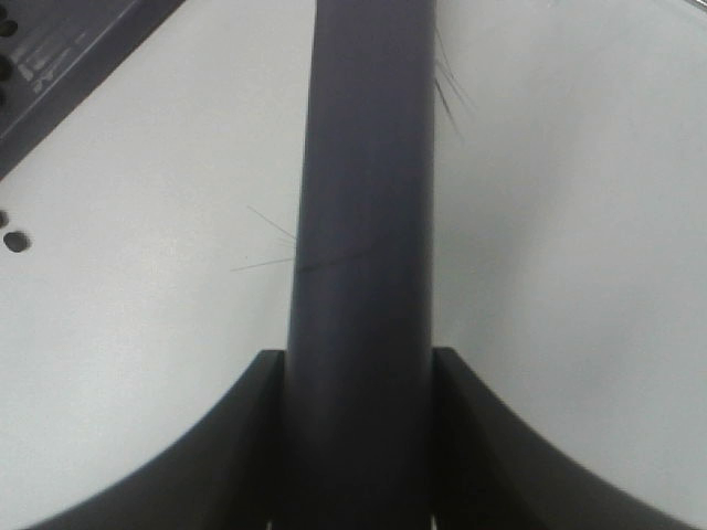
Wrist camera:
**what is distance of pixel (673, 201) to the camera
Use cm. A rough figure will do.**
About 26 centimeters

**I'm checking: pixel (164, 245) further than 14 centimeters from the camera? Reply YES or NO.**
YES

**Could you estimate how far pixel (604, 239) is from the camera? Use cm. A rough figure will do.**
About 26 centimeters

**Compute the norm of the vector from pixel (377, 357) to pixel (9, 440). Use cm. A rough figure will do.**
About 21 centimeters

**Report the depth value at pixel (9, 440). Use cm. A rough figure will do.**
About 23 centimeters

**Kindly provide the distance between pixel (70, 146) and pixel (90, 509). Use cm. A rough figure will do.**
About 20 centimeters

